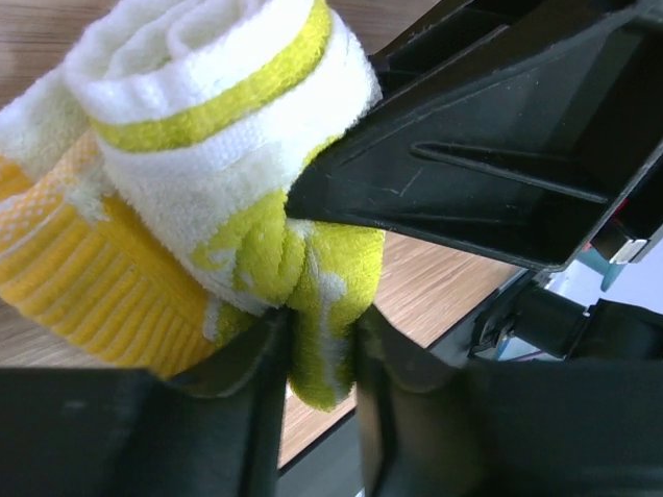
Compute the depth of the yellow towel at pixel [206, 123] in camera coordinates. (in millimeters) 76mm.
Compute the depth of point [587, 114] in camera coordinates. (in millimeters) 99mm.
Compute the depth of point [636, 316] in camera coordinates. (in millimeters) 366mm.
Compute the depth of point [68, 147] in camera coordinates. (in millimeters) 85mm.
